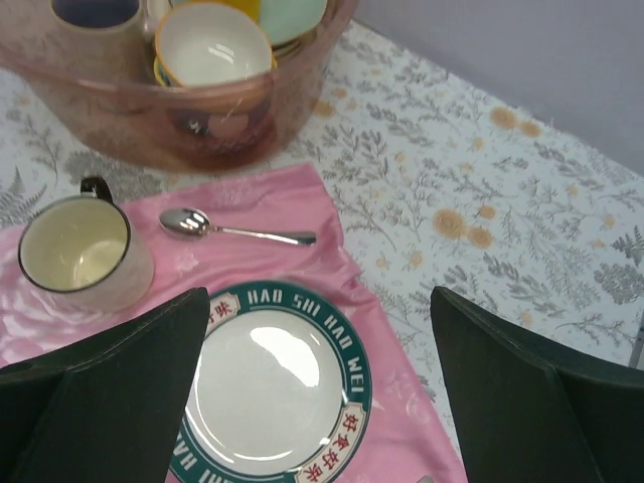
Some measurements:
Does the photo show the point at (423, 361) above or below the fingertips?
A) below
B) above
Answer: A
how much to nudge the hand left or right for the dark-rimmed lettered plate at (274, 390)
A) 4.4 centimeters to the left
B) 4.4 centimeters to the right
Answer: A
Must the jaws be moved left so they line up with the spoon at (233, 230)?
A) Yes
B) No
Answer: A
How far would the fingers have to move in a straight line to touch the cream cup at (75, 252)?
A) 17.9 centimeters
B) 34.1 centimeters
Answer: B
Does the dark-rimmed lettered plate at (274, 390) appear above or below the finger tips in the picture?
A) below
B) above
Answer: A
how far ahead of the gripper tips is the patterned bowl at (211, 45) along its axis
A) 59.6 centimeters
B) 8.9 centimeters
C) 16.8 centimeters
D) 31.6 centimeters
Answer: D
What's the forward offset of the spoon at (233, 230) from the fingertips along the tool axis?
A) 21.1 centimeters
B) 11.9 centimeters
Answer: A
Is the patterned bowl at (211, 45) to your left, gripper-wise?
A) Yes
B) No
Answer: A
